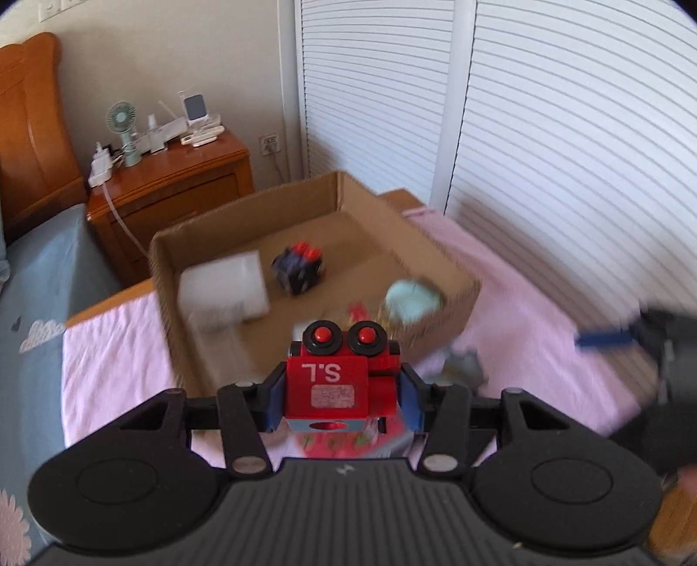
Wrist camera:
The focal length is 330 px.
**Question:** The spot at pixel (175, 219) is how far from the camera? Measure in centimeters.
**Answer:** About 79.2 centimeters

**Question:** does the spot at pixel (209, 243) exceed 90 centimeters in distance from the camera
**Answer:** Nope

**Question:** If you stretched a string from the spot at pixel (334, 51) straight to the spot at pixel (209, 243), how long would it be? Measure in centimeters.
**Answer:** About 81.5 centimeters

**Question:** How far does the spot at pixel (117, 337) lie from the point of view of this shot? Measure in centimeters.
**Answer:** About 30.9 centimeters

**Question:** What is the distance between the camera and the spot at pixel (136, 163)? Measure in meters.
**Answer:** About 0.778 meters

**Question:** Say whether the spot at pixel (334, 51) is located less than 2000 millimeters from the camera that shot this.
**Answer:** Yep

